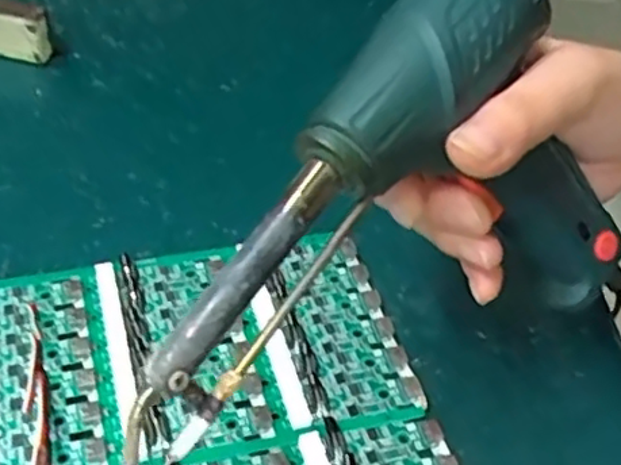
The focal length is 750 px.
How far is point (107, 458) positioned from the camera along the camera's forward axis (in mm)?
268

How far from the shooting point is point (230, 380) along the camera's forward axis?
225mm

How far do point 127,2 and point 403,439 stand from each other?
1.123ft

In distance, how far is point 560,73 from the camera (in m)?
0.250

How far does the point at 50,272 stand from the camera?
33.0 centimetres

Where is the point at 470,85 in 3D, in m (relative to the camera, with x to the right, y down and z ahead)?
(0.048, -0.044, 0.237)

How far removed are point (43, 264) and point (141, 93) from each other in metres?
0.141

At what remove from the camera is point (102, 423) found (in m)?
0.278

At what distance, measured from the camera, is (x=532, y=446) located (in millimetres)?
290

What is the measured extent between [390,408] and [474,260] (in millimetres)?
70

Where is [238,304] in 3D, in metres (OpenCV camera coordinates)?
(-0.021, 0.022, 0.218)

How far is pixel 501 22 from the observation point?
0.239 metres

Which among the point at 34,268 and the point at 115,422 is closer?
the point at 115,422

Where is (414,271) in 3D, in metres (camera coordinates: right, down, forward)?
(0.048, 0.019, 0.353)

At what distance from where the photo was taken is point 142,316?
31.6cm

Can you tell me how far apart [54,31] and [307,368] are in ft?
0.935

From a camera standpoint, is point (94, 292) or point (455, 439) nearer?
point (455, 439)

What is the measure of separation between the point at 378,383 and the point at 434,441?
0.109ft

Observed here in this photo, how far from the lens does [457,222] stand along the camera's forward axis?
0.887ft

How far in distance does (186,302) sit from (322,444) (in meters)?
0.091
